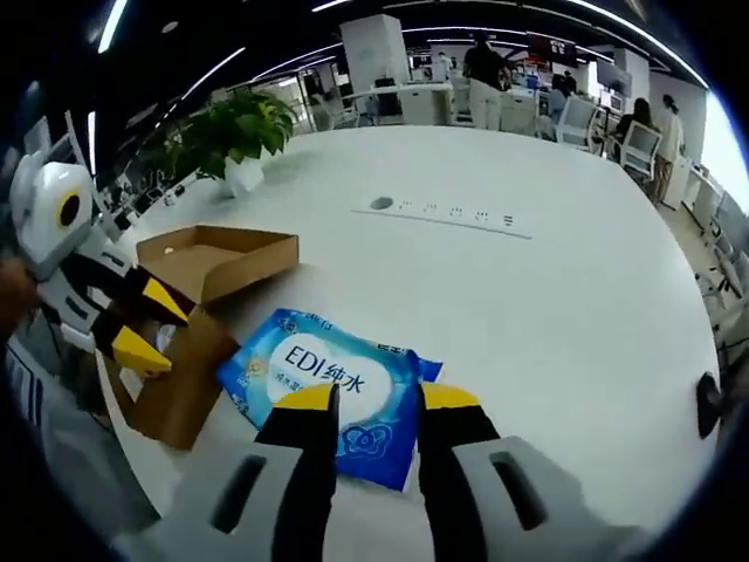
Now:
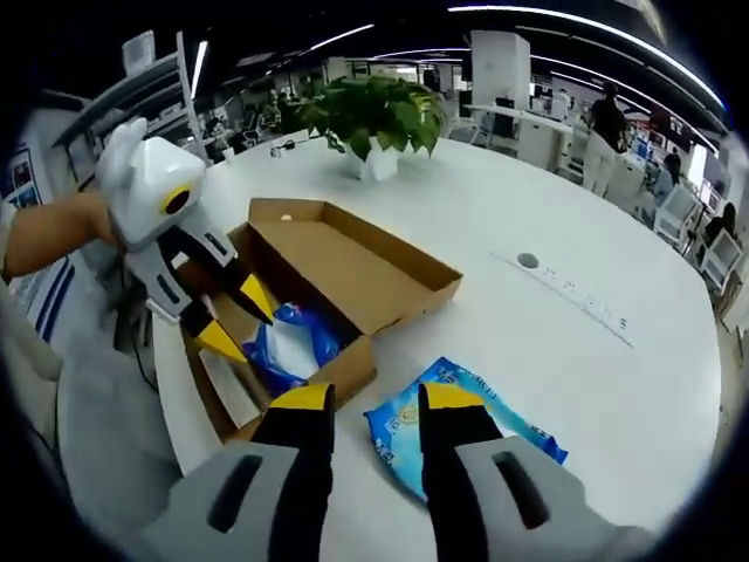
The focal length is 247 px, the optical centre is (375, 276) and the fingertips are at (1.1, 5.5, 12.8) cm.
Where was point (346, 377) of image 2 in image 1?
[204, 349]
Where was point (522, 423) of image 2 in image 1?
[366, 345]
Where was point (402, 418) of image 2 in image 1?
[251, 371]
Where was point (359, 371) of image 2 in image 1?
[212, 342]
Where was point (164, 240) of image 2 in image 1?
[67, 267]
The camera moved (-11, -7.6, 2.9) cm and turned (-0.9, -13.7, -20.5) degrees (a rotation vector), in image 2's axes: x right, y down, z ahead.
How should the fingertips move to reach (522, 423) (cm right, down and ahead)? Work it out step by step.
Match in image 1: (366, 345)
Lens distortion: too large to triangulate
Depth by eye ~ 16.3 cm
Right of the camera ~ 13.1 cm
Down from the camera ~ 13.1 cm
Offset = (right, down, depth) - fingertips = (13.1, 13.1, 16.3) - (1.1, 5.5, 12.8) = (12.0, 7.6, 3.5) cm
Between the fingers? no
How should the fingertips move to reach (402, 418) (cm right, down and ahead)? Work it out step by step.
Match in image 1: (251, 371)
Lens distortion: too large to triangulate
Depth by eye ~ 18.6 cm
Right of the camera ~ 2.3 cm
Down from the camera ~ 12.2 cm
Offset = (right, down, depth) - fingertips = (2.3, 12.2, 18.6) - (1.1, 5.5, 12.8) = (1.2, 6.7, 5.8) cm
Between the fingers? no
